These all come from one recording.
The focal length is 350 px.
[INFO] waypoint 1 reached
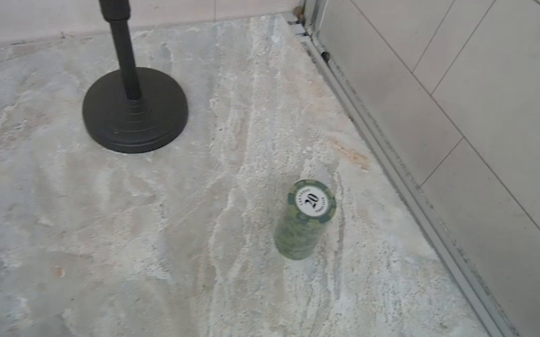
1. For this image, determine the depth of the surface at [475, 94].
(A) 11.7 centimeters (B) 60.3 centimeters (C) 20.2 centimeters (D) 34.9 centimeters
D
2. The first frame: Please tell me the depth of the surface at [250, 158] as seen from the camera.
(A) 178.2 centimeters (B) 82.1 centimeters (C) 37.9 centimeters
C
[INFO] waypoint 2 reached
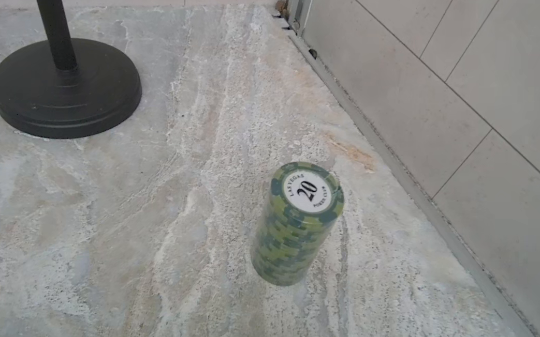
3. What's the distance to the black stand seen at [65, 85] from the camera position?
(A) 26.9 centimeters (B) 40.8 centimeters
A
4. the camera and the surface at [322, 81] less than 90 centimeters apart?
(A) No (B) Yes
B
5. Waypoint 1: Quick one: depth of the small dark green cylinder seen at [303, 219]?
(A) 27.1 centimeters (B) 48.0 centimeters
A
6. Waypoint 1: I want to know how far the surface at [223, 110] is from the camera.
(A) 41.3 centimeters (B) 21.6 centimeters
A
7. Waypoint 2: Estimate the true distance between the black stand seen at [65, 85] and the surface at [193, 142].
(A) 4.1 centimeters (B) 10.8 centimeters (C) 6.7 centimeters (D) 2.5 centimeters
B
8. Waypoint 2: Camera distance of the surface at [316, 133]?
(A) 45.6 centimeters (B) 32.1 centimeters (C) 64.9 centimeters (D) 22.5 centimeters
B
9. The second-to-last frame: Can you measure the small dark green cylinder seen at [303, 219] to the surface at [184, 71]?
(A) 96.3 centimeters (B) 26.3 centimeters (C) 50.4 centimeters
B
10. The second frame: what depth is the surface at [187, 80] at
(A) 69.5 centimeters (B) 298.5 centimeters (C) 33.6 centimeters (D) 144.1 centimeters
C
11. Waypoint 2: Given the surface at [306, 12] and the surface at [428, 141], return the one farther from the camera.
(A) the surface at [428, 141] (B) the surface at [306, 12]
B
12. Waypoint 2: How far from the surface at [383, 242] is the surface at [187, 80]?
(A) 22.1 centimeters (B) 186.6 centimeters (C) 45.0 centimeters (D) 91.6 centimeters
A
